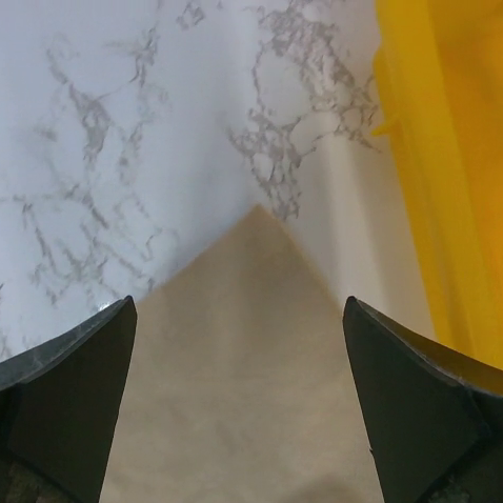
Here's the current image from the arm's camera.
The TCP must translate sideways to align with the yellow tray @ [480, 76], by 11 cm right.
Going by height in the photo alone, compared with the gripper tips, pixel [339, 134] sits higher.
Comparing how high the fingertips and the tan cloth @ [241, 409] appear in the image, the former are higher.
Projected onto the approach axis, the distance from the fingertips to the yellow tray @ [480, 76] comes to 9 cm.
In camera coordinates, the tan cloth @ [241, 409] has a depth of 19 cm.
